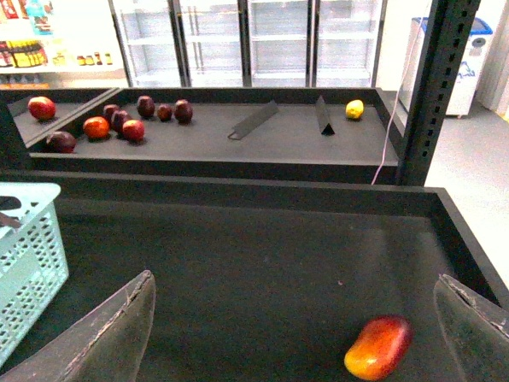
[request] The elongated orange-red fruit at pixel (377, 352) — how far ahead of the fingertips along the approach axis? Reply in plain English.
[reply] 222 mm forward.
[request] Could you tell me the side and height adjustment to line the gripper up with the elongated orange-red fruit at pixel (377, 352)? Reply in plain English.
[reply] I'd say 141 mm to the right and 325 mm down.
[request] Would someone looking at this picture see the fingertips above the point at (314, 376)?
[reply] Yes.
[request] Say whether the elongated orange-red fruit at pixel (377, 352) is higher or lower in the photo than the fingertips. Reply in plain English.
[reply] In the photo, the elongated orange-red fruit at pixel (377, 352) appears lower than the fingertips.
